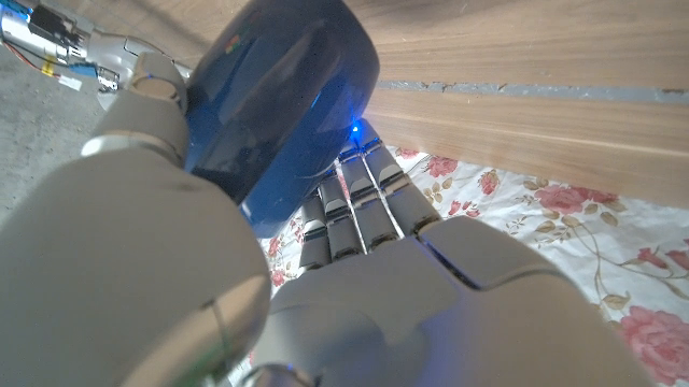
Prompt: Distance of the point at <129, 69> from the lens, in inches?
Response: 14.9

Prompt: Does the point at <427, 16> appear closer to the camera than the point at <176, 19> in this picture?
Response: yes

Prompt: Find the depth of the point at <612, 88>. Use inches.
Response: 7.9

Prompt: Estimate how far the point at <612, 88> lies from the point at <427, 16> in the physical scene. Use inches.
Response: 6.4

